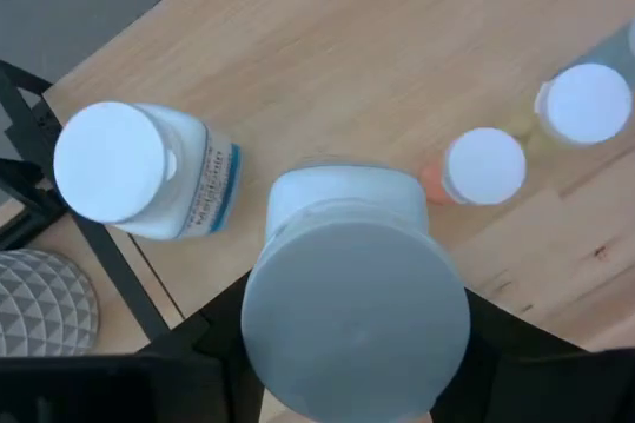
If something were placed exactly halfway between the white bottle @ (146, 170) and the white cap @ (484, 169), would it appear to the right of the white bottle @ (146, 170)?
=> Yes.
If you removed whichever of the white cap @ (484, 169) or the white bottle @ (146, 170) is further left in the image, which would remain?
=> The white cap.
